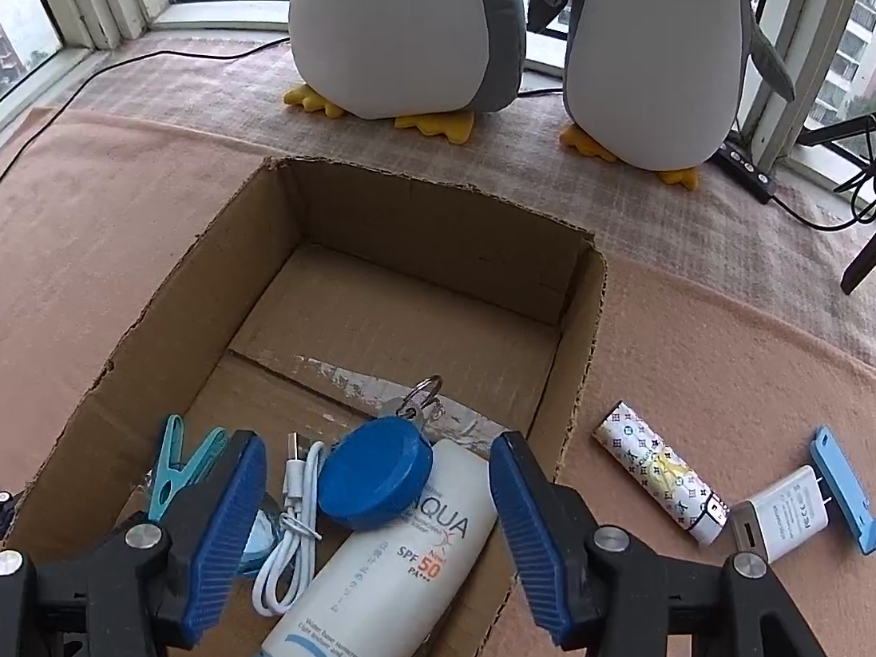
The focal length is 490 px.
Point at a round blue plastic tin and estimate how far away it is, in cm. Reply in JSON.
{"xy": [372, 472], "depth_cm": 18.2}
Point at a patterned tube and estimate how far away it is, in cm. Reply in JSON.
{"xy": [658, 472], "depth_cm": 18.7}
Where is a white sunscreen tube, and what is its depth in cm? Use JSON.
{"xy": [374, 591], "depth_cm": 15.5}
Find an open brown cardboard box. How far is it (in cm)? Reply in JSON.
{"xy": [580, 367], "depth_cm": 16.7}
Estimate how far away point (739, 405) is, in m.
0.206
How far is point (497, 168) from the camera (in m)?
0.310
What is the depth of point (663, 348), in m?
0.229
